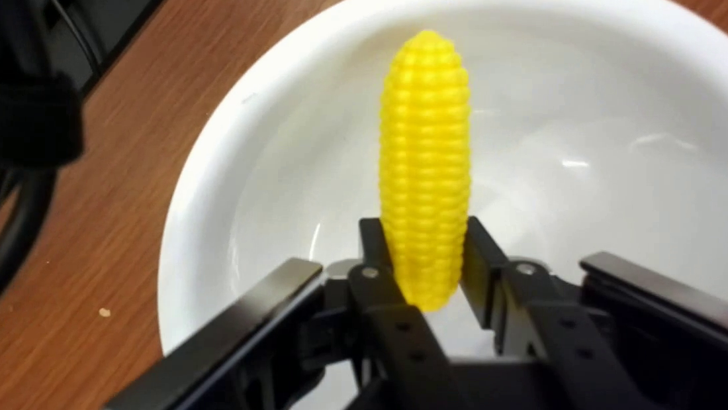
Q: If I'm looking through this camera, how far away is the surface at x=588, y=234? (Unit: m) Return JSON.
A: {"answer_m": 0.202}
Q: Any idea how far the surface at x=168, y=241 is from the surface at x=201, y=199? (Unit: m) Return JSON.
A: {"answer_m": 0.019}
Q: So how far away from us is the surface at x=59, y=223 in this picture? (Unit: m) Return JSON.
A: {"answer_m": 0.225}
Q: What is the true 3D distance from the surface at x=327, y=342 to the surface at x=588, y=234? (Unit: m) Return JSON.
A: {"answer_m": 0.132}
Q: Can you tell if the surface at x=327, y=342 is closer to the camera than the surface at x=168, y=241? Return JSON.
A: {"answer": true}
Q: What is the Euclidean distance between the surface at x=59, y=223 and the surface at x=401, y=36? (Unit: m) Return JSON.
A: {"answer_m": 0.184}
